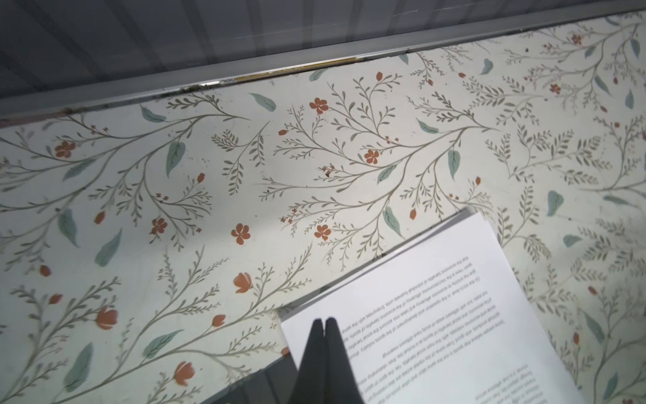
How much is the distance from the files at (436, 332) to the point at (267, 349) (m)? 0.149 meters
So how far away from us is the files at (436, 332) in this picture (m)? 0.202 meters
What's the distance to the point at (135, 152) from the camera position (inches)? 8.3 inches
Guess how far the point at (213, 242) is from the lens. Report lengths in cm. 20.1 centimeters
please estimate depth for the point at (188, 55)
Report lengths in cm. 24.9 centimeters
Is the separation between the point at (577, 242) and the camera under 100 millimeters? No
